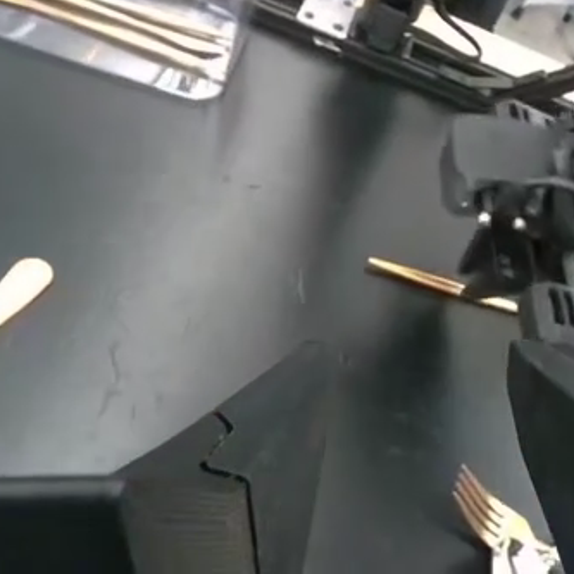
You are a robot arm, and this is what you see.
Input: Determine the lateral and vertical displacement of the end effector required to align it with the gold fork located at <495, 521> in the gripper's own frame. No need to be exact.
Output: Move 0.06 m right and 0.19 m down.
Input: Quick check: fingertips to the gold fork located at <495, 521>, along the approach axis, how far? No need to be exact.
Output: 0.15 m forward.
